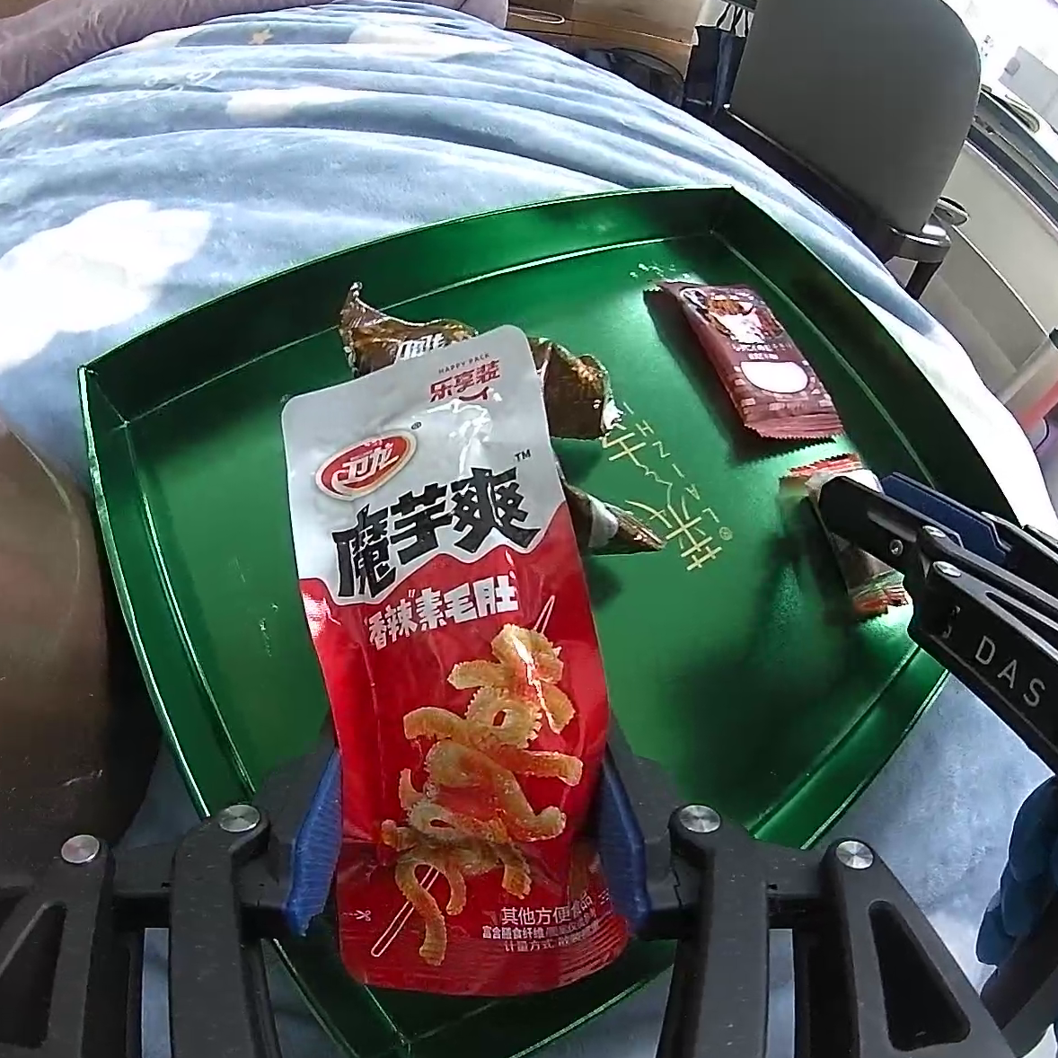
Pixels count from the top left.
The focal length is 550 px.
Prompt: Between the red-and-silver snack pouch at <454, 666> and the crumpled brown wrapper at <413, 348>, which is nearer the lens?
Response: Closer: the red-and-silver snack pouch

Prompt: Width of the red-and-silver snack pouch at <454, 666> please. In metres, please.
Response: Around 0.053m, I'd say.

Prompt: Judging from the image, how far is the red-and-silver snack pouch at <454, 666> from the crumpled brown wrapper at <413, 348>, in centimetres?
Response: It comes to 8.2cm.

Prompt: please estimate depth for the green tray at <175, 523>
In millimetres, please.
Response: Looks like 151mm.

